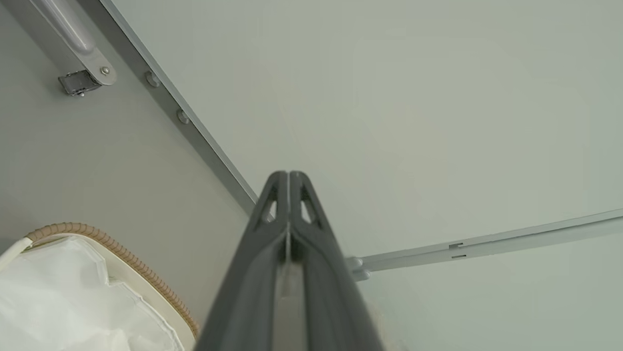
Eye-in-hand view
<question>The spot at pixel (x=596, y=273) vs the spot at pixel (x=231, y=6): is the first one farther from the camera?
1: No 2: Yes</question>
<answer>2</answer>
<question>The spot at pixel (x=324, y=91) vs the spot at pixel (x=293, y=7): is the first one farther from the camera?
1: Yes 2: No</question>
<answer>1</answer>
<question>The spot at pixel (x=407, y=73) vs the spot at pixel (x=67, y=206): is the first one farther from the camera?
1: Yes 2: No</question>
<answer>1</answer>
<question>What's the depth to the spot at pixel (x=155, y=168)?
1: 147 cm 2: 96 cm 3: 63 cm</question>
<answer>3</answer>
